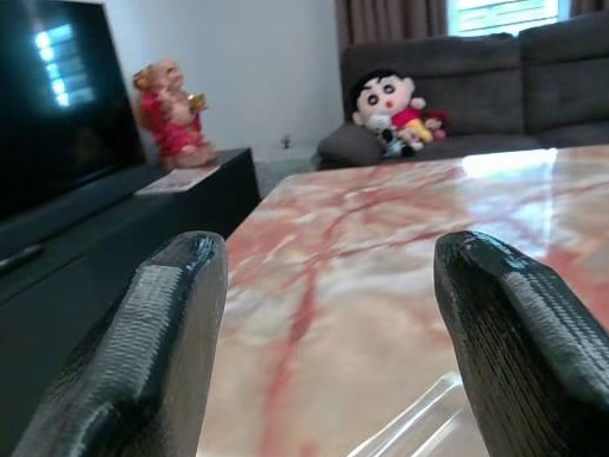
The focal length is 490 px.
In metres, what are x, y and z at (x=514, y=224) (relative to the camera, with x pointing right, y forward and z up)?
(0.245, 0.564, 0.005)

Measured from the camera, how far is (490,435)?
0.08 m

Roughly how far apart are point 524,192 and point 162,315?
26.47 inches

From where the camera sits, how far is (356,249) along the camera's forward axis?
564 mm

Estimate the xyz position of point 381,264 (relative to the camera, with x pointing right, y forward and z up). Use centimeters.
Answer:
(8.3, 52.3, -3.8)

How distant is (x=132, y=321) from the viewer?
0.06m

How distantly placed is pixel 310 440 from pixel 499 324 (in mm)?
265

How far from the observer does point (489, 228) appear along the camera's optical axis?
0.56m

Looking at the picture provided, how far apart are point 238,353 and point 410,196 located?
1.314 feet

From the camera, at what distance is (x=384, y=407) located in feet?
1.06

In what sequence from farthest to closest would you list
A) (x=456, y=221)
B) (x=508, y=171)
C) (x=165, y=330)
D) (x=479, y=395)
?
(x=508, y=171) → (x=456, y=221) → (x=479, y=395) → (x=165, y=330)

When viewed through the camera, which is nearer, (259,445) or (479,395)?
(479,395)

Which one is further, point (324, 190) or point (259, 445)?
point (324, 190)

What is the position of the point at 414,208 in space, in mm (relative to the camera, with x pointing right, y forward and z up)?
(152, 665, 29)

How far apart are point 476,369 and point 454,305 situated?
0.01 m

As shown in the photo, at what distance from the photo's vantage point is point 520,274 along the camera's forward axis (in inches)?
2.91

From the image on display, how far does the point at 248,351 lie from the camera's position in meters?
0.41

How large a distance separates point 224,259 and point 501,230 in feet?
1.68

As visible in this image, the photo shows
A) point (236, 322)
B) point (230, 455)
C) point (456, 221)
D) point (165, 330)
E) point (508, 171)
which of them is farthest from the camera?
point (508, 171)

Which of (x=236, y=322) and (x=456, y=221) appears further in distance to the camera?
(x=456, y=221)

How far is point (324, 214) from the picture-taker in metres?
0.70

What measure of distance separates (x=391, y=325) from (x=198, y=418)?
0.35 metres

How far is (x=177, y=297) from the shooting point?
0.222ft
